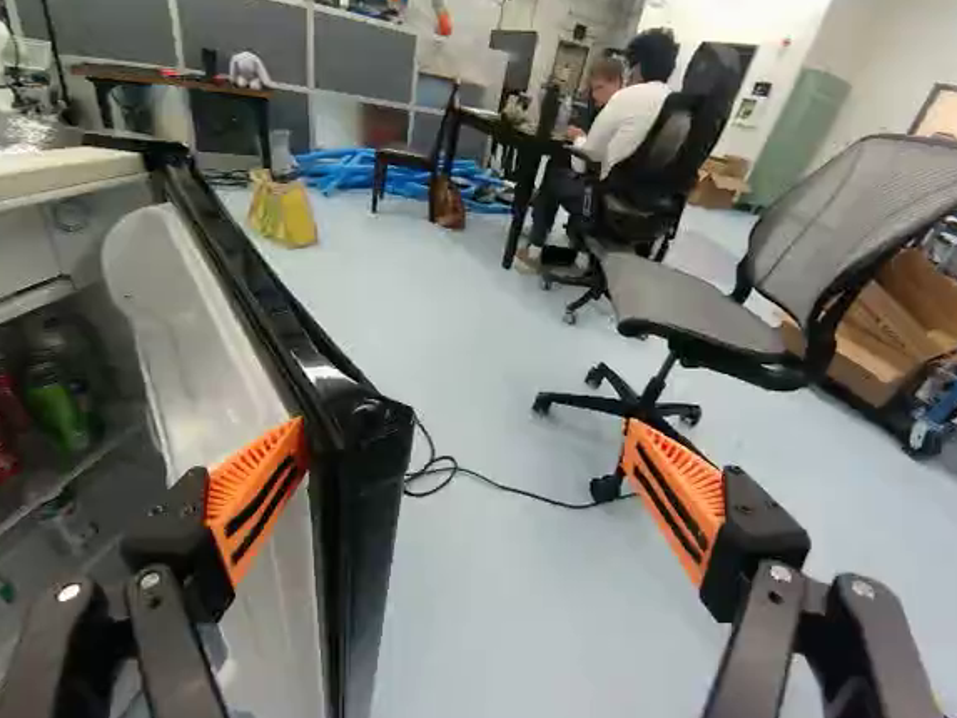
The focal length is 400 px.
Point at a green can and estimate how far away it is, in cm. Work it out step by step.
Location: (52, 403)
Endpoints: (30, 367), (81, 451)
Size in pixels = √((81 − 30)² + (451 − 367)²) = 98 px
Physical size ≈ 12.7 cm
Distance from the camera = focal length × physical size / size in pixels = 400 × 12.7 / 98 = 51.8 cm
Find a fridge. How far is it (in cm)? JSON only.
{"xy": [37, 252], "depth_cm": 41.6}
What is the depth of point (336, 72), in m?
3.209
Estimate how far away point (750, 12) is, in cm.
514.4
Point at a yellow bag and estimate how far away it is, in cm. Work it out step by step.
Location: (281, 216)
Endpoints: (283, 181), (283, 244)
Size in pixels = 244 − 181 = 63 px
Physical size ≈ 33.9 cm
Distance from the camera = focal length × physical size / size in pixels = 400 × 33.9 / 63 = 215.2 cm
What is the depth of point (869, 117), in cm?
526.1
